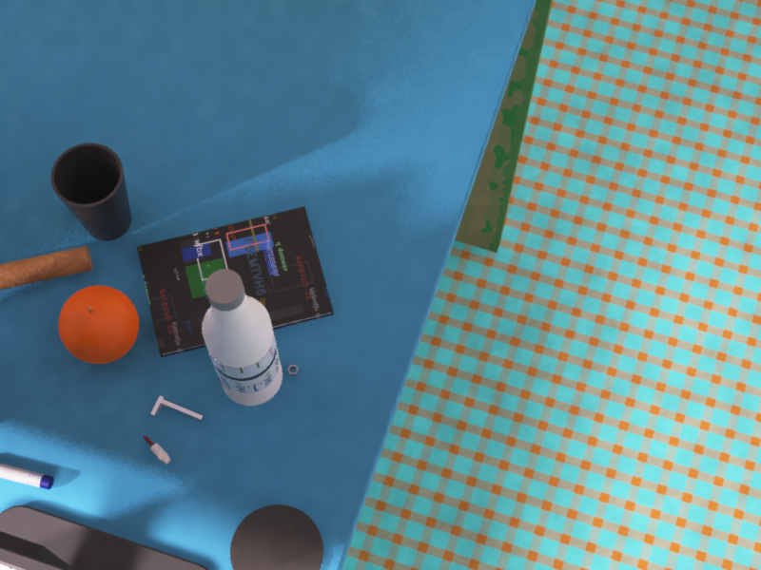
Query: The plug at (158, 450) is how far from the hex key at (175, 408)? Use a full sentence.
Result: The distance separating the hex key at (175, 408) and the plug at (158, 450) is roughly 0.04 meters.
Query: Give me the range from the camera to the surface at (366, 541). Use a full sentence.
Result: The distance between the lens and the surface at (366, 541) is 2.02 meters.
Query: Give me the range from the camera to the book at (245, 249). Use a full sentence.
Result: The estimated depth of the book at (245, 249) from the camera is 1.26 meters.
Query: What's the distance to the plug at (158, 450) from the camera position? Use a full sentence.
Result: Relative to the camera, the plug at (158, 450) sits at a depth of 1.18 meters.
